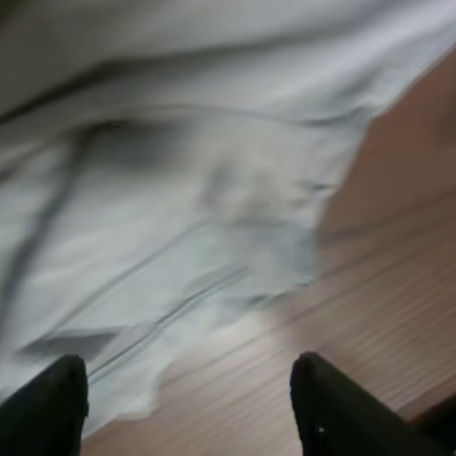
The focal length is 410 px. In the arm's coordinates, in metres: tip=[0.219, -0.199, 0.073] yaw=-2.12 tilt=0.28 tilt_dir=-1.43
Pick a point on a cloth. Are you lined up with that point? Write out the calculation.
Cloth: at (67, 160)
Going straight down, the gripper lands at: (145, 255)
Offset right in the picture ≈ -0.029 m
Offset up in the picture ≈ 0.041 m
Picture right, in the arm's axes = (cos(yaw), sin(yaw)) = (cos(-2.12), sin(-2.12)) = (-0.522, -0.853)
Picture up, in the arm's axes = (-sin(yaw), cos(yaw)) = (0.853, -0.522)
Move = offset right × picture right + offset up × picture up = -0.029 × (-0.522, -0.853) + 0.041 × (0.853, -0.522) = (0.050, 0.003) m
Target = tip + move = (0.219, -0.199) + (0.050, 0.003) = (0.269, -0.196) m
Distance to move = √(0.050² + 0.003²) = 0.050 m
Lined up (within 0.02 m)? 0.050 ≥ 0.02, so no
